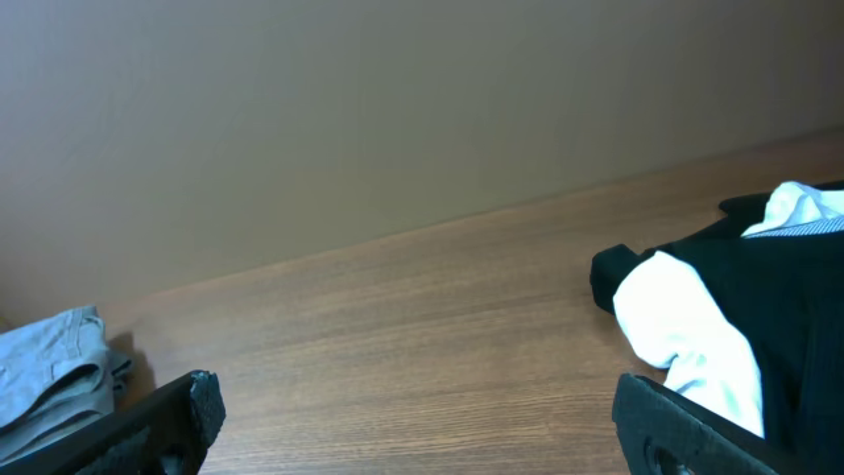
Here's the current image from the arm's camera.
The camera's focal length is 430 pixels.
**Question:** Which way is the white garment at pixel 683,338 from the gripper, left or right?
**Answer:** right

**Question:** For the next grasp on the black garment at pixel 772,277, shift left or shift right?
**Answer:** right

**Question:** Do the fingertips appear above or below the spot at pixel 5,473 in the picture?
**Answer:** above

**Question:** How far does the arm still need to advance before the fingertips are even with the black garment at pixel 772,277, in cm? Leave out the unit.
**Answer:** 21

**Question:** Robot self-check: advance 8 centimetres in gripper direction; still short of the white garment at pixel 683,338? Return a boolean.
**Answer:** true

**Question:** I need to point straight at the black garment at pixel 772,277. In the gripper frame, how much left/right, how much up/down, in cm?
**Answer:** right: 27, down: 9

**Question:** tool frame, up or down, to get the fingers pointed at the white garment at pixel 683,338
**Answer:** down

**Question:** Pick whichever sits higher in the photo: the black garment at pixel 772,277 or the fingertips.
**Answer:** the black garment at pixel 772,277

